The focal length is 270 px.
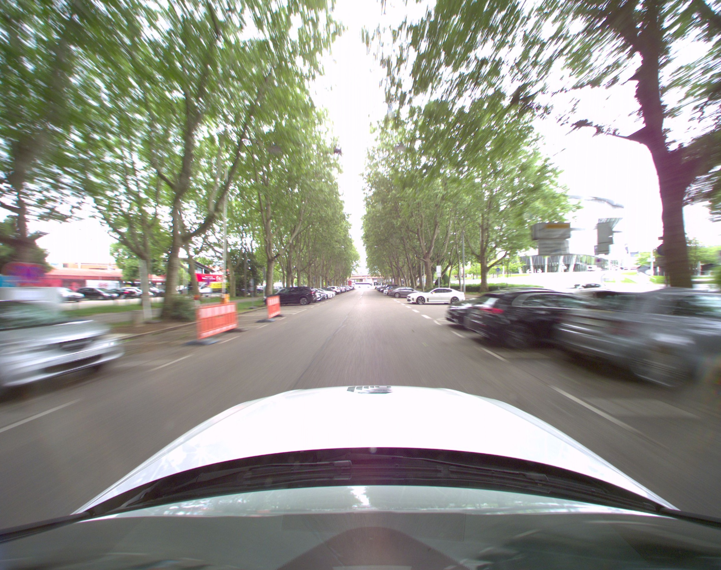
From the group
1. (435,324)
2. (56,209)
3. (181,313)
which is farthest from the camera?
(56,209)

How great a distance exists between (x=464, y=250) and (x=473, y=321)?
4033 centimetres

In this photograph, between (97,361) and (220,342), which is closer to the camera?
(97,361)

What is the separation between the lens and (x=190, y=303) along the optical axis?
14.4 m

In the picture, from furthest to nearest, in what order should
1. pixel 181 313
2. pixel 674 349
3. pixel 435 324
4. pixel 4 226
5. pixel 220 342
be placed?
pixel 4 226
pixel 181 313
pixel 435 324
pixel 220 342
pixel 674 349

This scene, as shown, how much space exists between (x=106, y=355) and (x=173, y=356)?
1.44 metres

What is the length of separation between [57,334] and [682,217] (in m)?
13.4

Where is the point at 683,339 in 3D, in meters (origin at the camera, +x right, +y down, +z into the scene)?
(4.95, 0.87, 4.19)

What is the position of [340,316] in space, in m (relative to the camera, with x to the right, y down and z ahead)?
(-1.29, 1.64, 13.67)

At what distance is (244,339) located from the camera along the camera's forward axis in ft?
27.3

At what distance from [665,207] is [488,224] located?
2366 cm

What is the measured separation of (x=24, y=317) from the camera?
5386 millimetres

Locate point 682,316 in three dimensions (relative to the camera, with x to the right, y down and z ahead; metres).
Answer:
(4.96, 0.52, 4.22)

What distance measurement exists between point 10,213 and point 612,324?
49.0m

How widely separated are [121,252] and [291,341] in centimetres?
5046

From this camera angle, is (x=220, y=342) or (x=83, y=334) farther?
(x=220, y=342)

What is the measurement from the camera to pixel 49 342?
4.37 m

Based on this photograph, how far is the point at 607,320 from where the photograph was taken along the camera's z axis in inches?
179

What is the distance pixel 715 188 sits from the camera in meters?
15.2

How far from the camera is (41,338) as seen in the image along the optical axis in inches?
170

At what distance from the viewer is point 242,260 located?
41.3 meters

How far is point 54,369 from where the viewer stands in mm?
4370

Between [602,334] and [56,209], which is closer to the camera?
[602,334]
